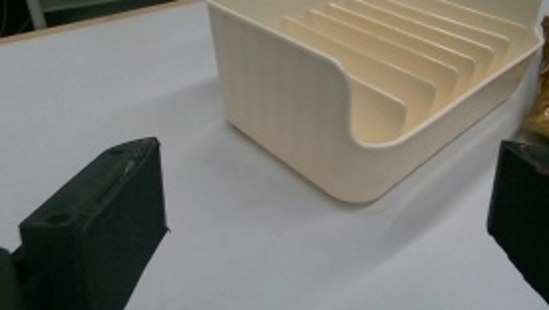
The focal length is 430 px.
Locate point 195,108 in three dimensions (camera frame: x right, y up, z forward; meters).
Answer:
(-0.058, 0.035, 0.323)

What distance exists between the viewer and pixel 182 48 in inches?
15.76

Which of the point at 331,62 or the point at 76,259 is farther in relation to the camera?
the point at 331,62

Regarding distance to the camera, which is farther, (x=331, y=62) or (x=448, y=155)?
(x=448, y=155)

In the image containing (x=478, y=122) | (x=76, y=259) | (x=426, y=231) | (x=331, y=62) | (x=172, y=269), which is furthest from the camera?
(x=478, y=122)

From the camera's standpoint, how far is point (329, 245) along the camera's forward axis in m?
0.229

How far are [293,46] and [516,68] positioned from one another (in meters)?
0.183

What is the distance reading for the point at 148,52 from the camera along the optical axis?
391mm

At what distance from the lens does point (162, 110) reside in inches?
12.62

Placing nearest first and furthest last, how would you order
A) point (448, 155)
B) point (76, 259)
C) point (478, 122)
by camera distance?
point (76, 259) < point (448, 155) < point (478, 122)

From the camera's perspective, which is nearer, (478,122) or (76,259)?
(76,259)

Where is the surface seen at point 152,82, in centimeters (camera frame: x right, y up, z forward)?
(-9.9, 5.9, 35.0)

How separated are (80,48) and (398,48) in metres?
0.284

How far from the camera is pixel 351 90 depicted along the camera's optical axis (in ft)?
0.637

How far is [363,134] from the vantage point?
24.3 centimetres

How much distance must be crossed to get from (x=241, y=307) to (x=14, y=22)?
67.40 inches

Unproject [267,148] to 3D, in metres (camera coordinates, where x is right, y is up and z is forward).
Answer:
(-0.004, 0.005, 0.278)

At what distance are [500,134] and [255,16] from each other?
195 mm

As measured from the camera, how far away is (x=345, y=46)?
273 millimetres

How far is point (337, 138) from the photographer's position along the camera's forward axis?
0.217 meters

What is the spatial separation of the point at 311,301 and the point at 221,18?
158 mm

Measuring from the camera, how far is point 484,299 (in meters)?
0.205

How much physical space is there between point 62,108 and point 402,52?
244 millimetres
